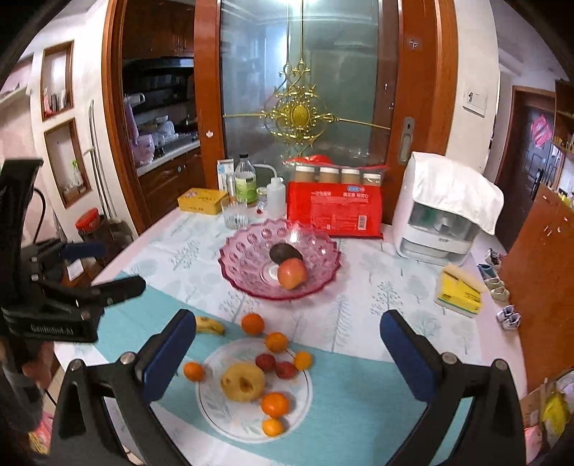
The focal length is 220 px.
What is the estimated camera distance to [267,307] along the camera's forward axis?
457 millimetres

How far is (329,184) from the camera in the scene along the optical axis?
0.575 m

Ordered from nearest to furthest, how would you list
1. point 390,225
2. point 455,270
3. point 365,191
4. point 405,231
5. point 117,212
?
point 455,270, point 405,231, point 365,191, point 390,225, point 117,212

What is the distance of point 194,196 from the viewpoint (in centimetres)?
76.0

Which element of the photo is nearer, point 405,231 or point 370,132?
point 405,231

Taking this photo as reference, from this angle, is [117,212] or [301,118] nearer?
[301,118]

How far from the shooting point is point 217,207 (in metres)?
0.741

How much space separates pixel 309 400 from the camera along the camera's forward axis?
0.303 metres

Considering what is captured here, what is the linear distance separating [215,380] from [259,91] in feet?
2.731

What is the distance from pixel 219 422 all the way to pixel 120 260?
0.567 m

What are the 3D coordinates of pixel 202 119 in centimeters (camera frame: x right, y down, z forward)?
(-33.5, -50.1, 71.3)

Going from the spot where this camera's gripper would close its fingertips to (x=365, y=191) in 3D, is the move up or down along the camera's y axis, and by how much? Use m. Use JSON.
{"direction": "up", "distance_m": 0.193}

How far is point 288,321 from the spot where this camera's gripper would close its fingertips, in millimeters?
324

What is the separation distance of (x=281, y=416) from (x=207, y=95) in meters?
0.972

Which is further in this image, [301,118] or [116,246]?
[116,246]

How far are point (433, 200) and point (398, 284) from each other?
230 millimetres

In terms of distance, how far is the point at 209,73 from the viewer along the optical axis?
1.910 feet

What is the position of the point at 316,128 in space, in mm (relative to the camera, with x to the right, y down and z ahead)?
(93, -389, 642)

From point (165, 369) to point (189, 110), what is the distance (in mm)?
2686

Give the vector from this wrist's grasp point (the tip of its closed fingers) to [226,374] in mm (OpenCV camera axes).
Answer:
(-96, 163, 160)

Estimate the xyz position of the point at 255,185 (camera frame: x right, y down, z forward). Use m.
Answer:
(-0.115, -0.216, 0.745)

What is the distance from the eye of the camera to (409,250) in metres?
0.565

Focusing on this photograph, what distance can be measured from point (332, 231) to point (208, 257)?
35.7cm

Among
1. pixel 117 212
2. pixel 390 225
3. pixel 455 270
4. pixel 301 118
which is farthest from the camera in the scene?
pixel 117 212

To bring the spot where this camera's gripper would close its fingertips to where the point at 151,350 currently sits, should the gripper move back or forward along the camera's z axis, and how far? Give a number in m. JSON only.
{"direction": "back", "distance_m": 0.059}

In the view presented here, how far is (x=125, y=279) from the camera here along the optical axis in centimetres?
13.1

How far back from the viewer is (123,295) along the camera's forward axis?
126mm
